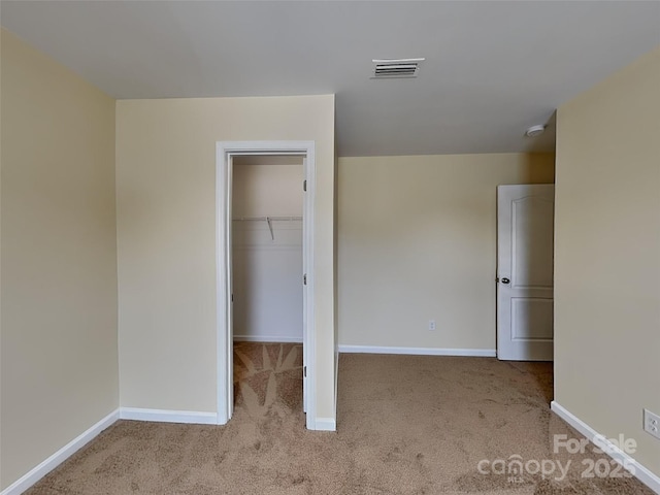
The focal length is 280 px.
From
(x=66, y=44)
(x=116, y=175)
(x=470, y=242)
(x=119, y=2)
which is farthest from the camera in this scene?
(x=470, y=242)

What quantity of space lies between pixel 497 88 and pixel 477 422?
2395mm

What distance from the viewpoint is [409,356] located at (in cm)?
335

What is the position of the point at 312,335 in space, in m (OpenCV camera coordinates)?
(-0.12, 0.63, 2.03)

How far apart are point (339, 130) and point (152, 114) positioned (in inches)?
59.1

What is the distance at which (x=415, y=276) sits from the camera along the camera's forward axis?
343cm

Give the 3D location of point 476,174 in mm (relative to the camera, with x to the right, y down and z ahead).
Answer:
(1722, -852, 3322)

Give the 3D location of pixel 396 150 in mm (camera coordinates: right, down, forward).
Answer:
(749, -1098, 3193)

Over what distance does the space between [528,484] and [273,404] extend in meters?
1.74

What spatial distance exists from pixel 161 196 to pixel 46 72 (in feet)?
2.85

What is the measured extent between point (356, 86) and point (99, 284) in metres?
2.23

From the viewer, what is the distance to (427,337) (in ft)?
11.2

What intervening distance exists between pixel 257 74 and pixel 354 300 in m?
2.56

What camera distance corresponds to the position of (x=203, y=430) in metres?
2.03

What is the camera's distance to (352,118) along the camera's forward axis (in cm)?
237

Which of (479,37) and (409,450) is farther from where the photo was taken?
(409,450)

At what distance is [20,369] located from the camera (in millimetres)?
1515

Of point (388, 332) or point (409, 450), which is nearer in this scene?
point (409, 450)

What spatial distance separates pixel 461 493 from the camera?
151cm

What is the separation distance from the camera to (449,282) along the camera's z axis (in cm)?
339

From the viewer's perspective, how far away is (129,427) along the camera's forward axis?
2051mm

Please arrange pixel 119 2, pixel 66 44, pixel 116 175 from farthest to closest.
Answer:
pixel 116 175 → pixel 66 44 → pixel 119 2

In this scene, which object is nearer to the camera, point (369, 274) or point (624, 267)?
point (624, 267)
